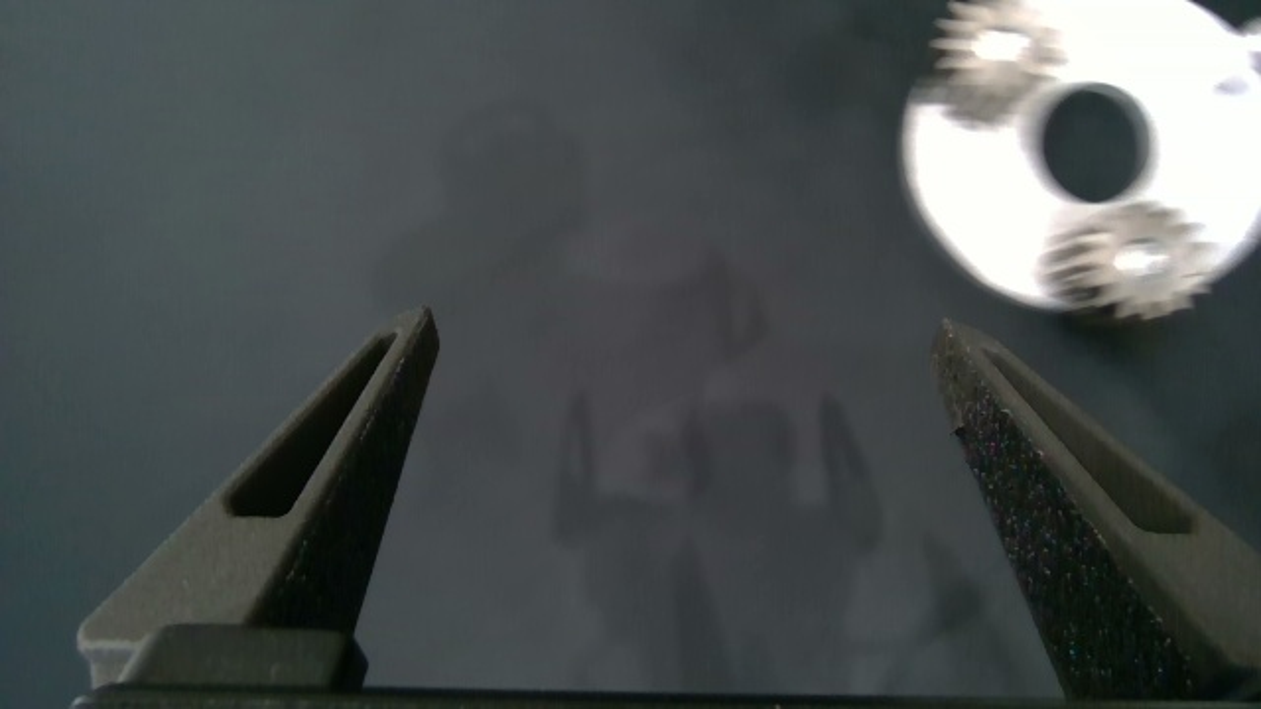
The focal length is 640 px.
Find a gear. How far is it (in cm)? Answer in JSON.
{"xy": [1128, 266], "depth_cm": 24.4}
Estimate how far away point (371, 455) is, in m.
0.095
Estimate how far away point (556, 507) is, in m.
0.268
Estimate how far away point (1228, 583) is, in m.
0.071
